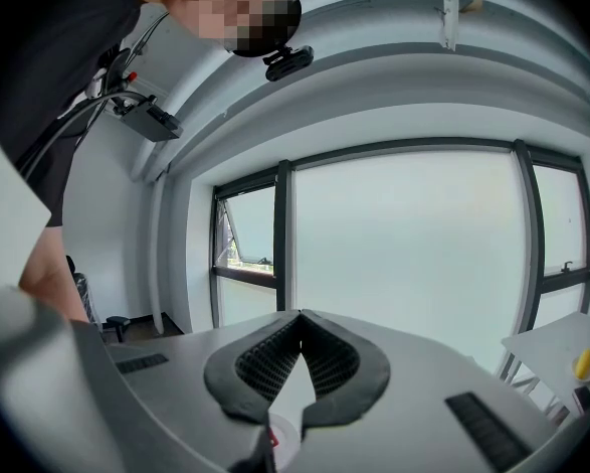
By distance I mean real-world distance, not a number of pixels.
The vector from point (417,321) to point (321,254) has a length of 72 cm.
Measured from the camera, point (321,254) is 97 cm away.
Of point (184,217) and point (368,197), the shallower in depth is point (368,197).
